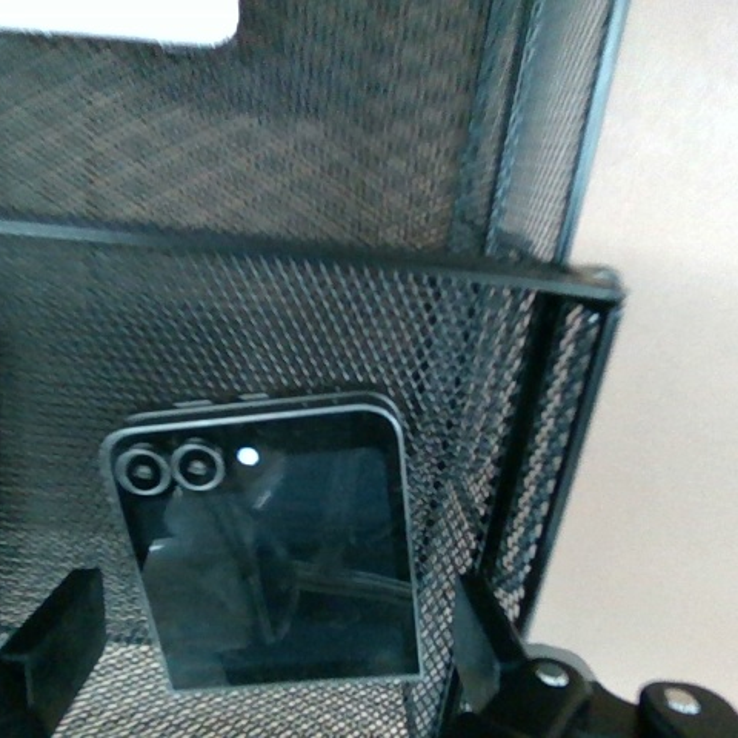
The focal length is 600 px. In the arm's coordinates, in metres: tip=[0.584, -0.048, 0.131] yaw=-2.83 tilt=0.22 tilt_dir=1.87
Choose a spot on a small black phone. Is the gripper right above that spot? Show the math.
Small black phone: at (263, 511)
Where the gripper would land: (287, 544)
Gap right in the picture ≈ -0.007 m
Gap up in the picture ≈ 0.013 m
Picture right, in the arm's axes = (cos(yaw), sin(yaw)) = (cos(-2.83), sin(-2.83)) = (-0.952, -0.307)
Picture up, in the arm's axes = (-sin(yaw), cos(yaw)) = (0.307, -0.952)
Move = gap right × picture right + gap up × picture up = -0.007 × (-0.952, -0.307) + 0.013 × (0.307, -0.952) = (0.011, -0.010) m
Target = tip + move = (0.584, -0.048) + (0.011, -0.010) = (0.595, -0.058) m
Distance to move = √(0.011² + (-0.010)²) = 0.015 m
Lined up (within 0.02 m)? 0.015 < 0.02, so yes
